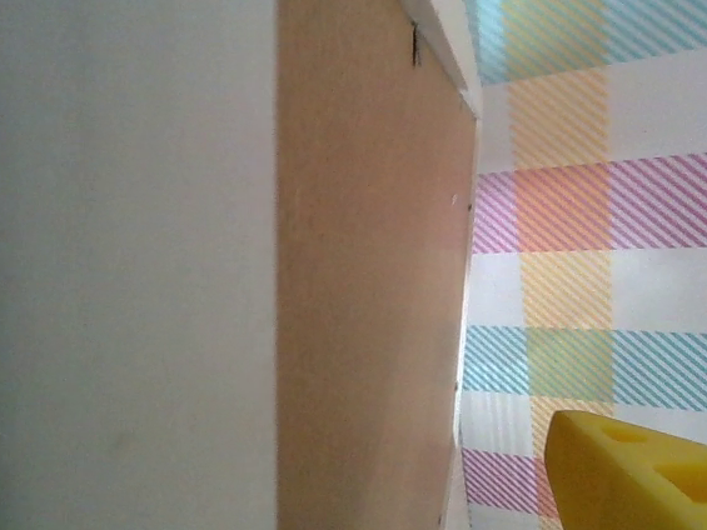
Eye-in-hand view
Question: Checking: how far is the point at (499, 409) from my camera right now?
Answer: That's 597 millimeters.

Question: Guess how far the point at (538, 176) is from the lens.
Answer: Maybe 494 millimeters.

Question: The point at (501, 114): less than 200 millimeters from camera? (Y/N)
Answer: N

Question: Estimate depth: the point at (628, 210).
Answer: Looks like 469 millimeters.

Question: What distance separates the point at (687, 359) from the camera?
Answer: Close to 490 millimeters.

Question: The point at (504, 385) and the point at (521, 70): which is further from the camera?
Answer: The point at (504, 385) is farther.

